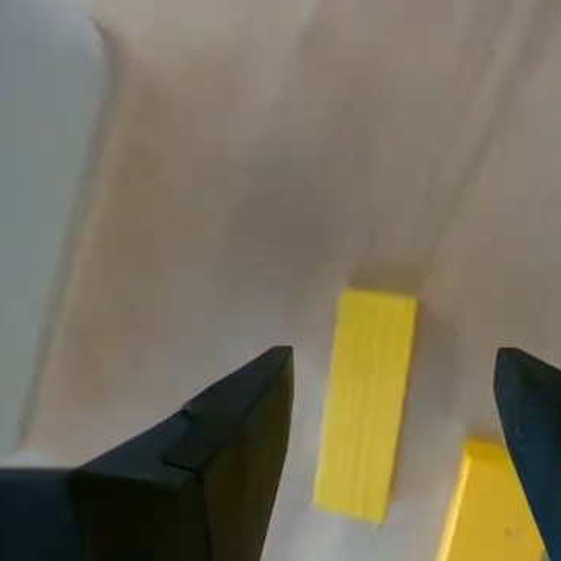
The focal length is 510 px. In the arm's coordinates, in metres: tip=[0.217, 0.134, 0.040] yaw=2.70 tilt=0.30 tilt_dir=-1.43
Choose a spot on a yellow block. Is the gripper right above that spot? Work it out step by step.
Yellow block: at (376, 314)
Where the gripper would land: (416, 332)
Offset right in the picture ~ -0.012 m
Offset up in the picture ~ 0.007 m
Picture right, in the arm's axes = (cos(yaw), sin(yaw)) = (cos(2.70), sin(2.70)) = (-0.904, 0.427)
Picture up, in the arm's axes = (-sin(yaw), cos(yaw)) = (-0.427, -0.904)
Move = offset right * picture right + offset up * picture up = -0.012 * (-0.904, 0.427) + 0.007 * (-0.427, -0.904) = (0.008, -0.011) m
Goal = tip + move = (0.217, 0.134) + (0.008, -0.011) = (0.225, 0.123) m
Length of the move = sqrt(0.008**2 + (-0.011)**2) = 0.014 m
Lined up (within 0.02 m)? 0.014 < 0.02, so yes
